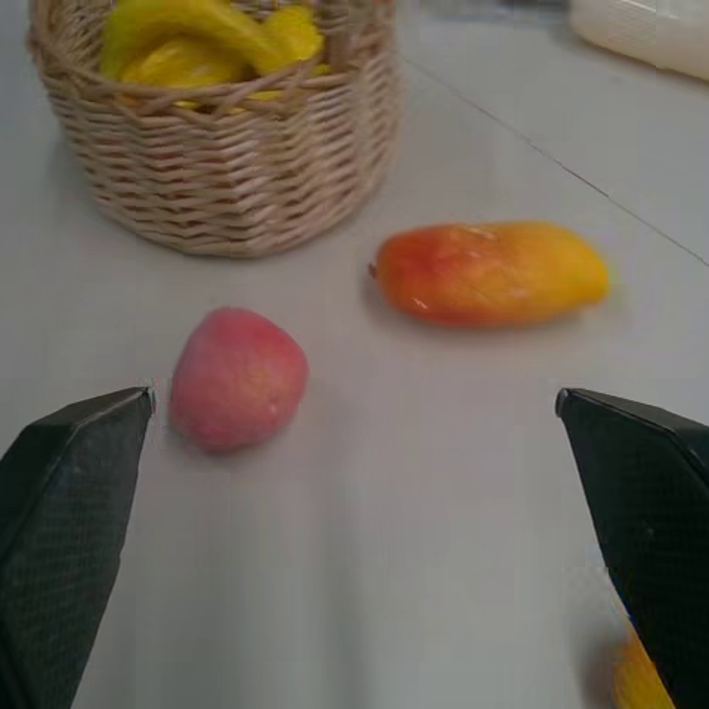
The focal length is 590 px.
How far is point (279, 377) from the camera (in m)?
0.244
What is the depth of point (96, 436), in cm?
7.9
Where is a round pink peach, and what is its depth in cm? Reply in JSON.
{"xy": [241, 375], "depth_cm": 24.2}
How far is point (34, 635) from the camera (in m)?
0.060
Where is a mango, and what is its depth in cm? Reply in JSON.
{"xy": [507, 273], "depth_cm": 27.5}
